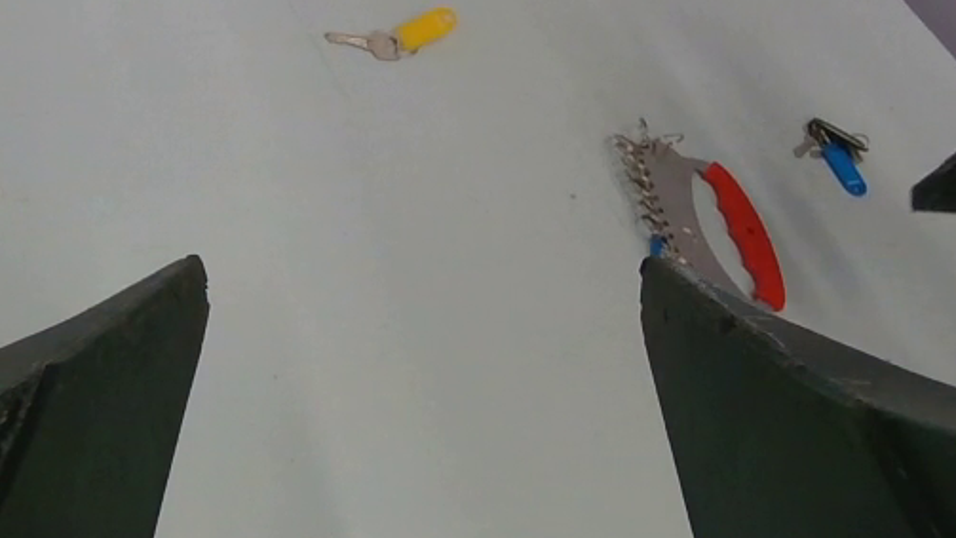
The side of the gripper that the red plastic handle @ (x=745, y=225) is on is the right.
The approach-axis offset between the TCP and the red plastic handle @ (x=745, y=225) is 225 mm.
